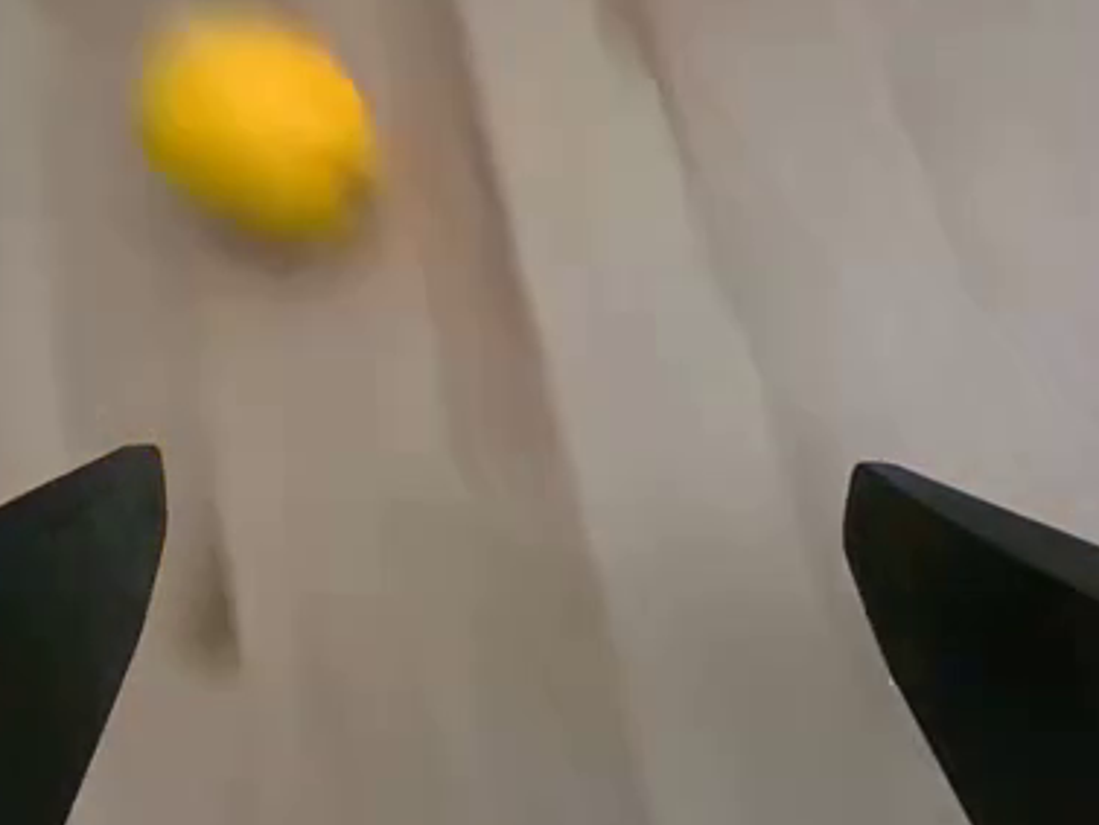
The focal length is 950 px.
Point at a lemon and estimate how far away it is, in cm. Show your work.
Pixel: (252, 106)
Edges: (215, 215), (300, 33)
Span in the image = sqrt((300 - 215)**2 + (215 - 33)**2) = 201 px
Actual span ~ 4.9 cm
Depth = focal length * actual span / span in the image = 950 * 4.9 / 201 = 23.2 cm
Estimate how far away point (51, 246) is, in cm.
29.2
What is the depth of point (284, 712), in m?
0.236
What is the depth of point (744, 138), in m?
0.229
